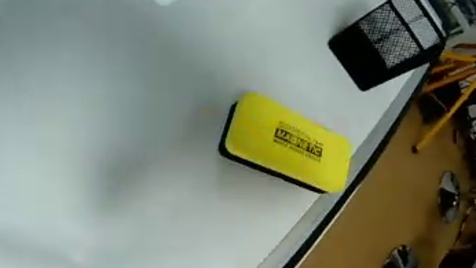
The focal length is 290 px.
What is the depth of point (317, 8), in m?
0.299
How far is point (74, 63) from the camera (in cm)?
18.8
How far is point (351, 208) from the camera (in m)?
1.305
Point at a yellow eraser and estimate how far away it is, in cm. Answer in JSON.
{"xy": [267, 138], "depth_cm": 21.5}
